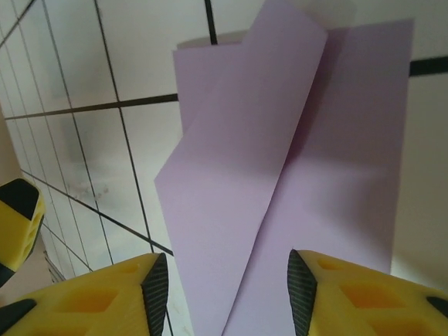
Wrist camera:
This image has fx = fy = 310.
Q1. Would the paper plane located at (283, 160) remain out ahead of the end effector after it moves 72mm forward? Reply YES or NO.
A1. NO

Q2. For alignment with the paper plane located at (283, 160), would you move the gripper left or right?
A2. Right

